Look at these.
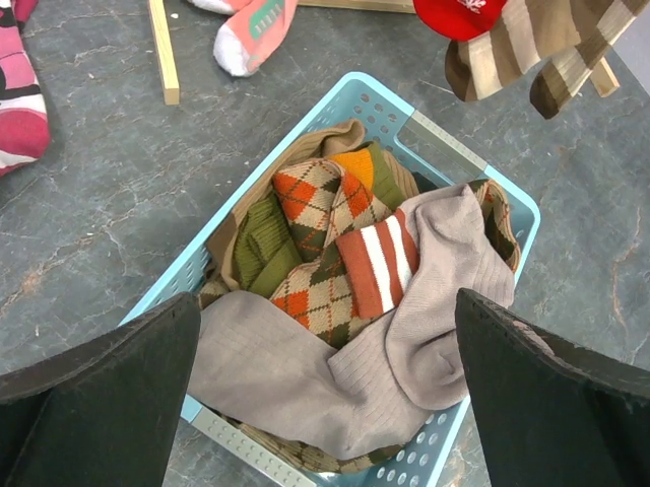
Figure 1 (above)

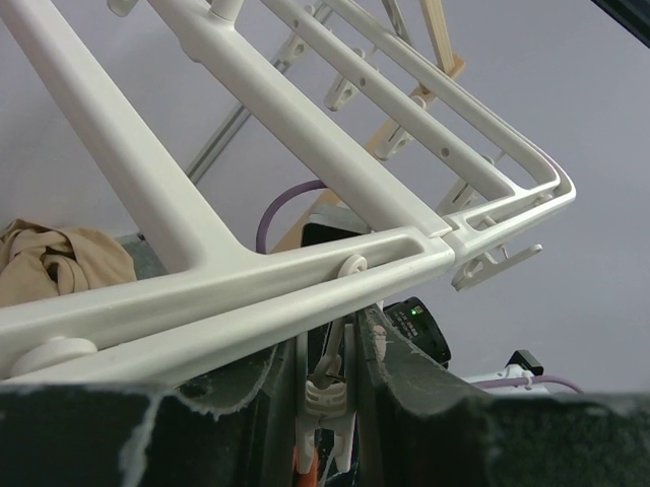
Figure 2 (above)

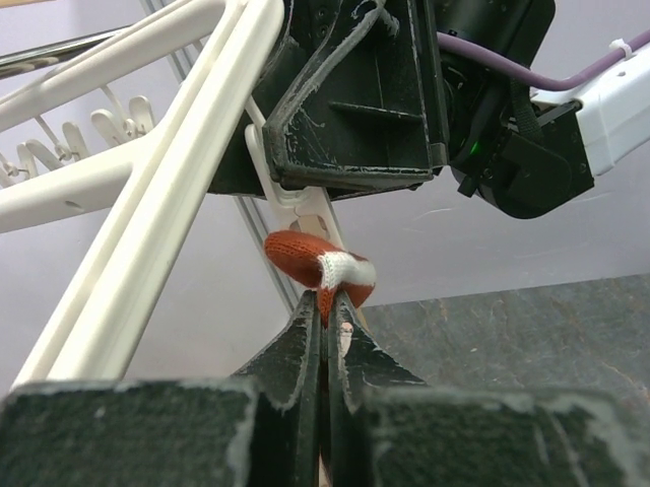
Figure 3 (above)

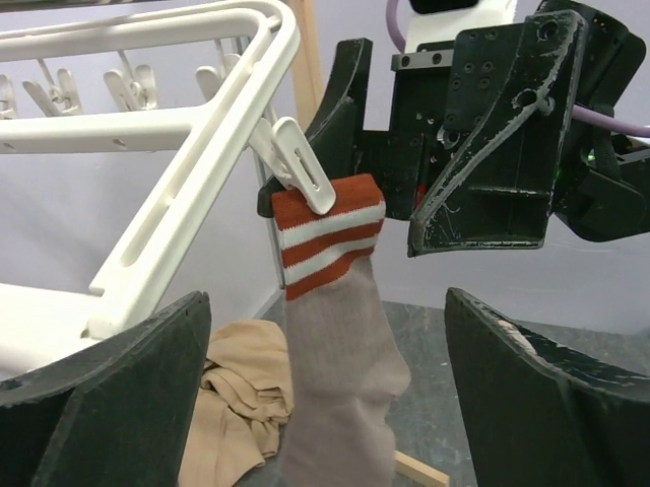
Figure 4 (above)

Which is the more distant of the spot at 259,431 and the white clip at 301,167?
the spot at 259,431
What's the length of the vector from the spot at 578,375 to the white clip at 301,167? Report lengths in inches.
5.9 inches
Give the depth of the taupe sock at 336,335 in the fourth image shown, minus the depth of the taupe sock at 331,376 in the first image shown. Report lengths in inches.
-1.8 inches
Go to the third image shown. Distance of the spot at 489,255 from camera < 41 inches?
yes
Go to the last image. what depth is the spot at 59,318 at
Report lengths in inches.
5.0 inches
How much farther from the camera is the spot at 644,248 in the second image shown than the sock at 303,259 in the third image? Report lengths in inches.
26.8 inches
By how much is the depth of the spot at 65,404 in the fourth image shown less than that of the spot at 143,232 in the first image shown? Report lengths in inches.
11.2 inches
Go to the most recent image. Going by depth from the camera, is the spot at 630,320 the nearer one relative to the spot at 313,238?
no
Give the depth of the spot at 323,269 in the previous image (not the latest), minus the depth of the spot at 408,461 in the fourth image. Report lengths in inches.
-16.9 inches
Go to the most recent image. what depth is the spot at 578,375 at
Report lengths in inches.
3.0 inches
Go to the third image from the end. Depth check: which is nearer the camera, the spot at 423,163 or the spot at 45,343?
the spot at 45,343
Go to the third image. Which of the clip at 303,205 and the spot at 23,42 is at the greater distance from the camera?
the spot at 23,42
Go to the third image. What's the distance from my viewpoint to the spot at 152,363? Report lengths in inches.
24.9 inches
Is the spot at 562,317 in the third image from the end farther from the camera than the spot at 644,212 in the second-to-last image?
yes
